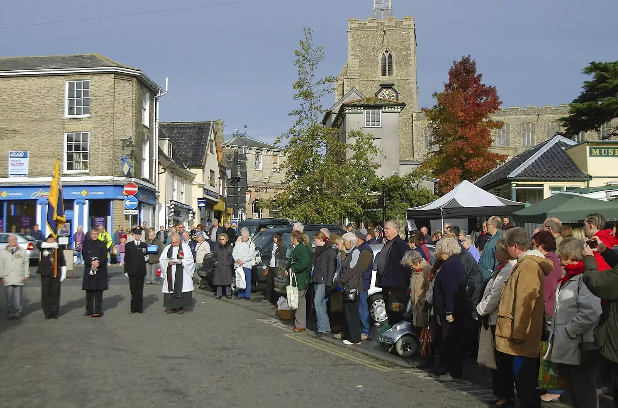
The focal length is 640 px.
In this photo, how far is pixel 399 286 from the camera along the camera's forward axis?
1021cm

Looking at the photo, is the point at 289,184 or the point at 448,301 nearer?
the point at 448,301

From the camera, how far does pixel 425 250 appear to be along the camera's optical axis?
11.7m

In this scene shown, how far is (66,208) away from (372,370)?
28451mm

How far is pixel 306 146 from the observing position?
2780cm

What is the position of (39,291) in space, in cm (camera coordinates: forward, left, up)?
(1814, 769, -251)

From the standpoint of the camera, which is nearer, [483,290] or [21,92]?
[483,290]

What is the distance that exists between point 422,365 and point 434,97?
110ft

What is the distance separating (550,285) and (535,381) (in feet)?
4.69

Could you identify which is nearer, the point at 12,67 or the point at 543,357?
the point at 543,357

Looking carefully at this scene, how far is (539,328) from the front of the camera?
6094 mm

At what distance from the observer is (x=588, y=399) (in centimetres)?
565

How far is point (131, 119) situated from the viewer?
33.4 m

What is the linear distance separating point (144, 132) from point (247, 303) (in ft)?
71.5

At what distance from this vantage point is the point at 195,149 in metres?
50.5

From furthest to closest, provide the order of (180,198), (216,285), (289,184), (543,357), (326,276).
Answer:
1. (180,198)
2. (289,184)
3. (216,285)
4. (326,276)
5. (543,357)

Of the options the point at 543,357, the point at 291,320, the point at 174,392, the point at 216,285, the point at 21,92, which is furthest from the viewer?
the point at 21,92

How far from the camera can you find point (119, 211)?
3297 cm

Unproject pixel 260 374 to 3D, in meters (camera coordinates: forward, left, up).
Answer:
(8.10, 0.61, -2.17)

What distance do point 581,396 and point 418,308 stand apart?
3259 mm

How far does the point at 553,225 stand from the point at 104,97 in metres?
28.7

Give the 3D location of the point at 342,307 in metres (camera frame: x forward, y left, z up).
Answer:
(10.66, -0.55, -1.73)

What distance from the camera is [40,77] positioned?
3384 cm
